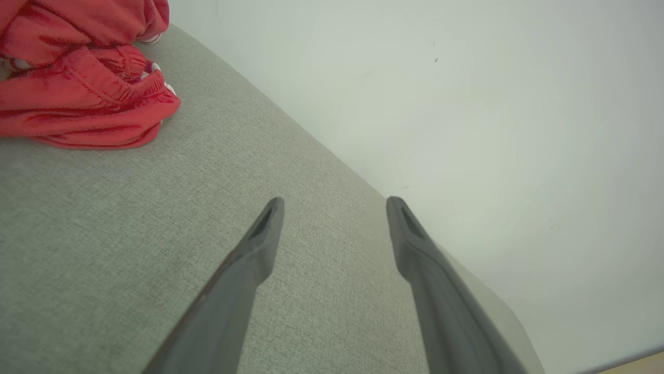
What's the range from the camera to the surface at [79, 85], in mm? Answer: 152 millimeters
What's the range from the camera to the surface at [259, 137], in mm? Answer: 323 millimeters
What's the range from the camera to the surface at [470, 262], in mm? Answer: 785 millimeters
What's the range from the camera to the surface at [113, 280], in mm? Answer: 145 millimeters
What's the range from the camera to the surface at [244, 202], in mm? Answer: 241 millimeters
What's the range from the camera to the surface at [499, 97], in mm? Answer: 540 millimeters
